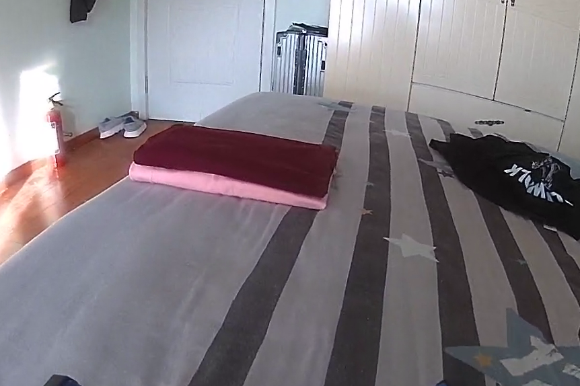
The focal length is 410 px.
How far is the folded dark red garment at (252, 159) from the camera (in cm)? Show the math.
Actual size ≈ 30.6 cm
Edges: (146, 142), (333, 173)
Size in the image = √((333 - 146)² + (173 - 142)²) = 190 px
Depth = focal length × actual size / size in the image = 410 × 30.6 / 190 = 66.0 cm
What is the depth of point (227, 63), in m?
2.309
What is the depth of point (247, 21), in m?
2.145
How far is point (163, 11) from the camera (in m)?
2.224
